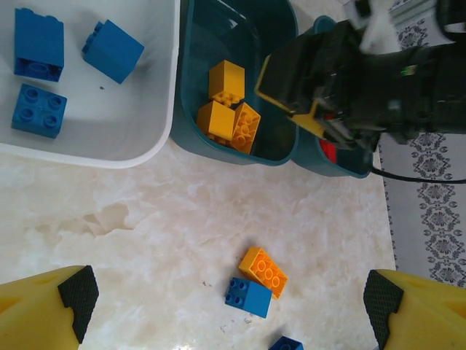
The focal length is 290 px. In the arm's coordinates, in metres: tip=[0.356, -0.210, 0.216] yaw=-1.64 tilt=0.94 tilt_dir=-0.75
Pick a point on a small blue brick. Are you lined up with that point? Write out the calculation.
Small blue brick: pixel (39, 111)
Spot straight below the gripper: (78, 256)
Gap right in the picture: about -0.045 m
Gap up in the picture: about 0.111 m
Picture right, in the arm's axes = (cos(yaw), sin(yaw)) = (cos(-1.64), sin(-1.64)) = (-0.069, -0.998)
Picture up, in the arm's axes = (-sin(yaw), cos(yaw)) = (0.998, -0.069)
Move = gap right * picture right + gap up * picture up = -0.045 * (-0.069, -0.998) + 0.111 * (0.998, -0.069) = (0.114, 0.037) m
New position = tip + move = (0.356, -0.210) + (0.114, 0.037) = (0.470, -0.173) m
Length of the move = sqrt(0.114^2 + 0.037^2) = 0.120 m
Lined up (within 0.02 m)? 0.120 >= 0.02, so no
